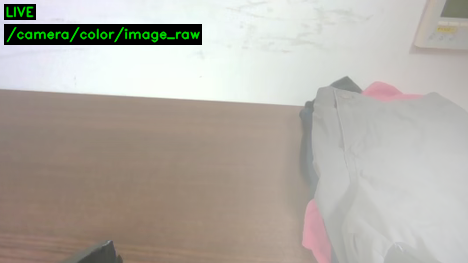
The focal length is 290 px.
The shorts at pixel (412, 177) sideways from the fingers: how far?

6.6 inches right

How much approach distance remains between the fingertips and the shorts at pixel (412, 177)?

About 7.5 inches

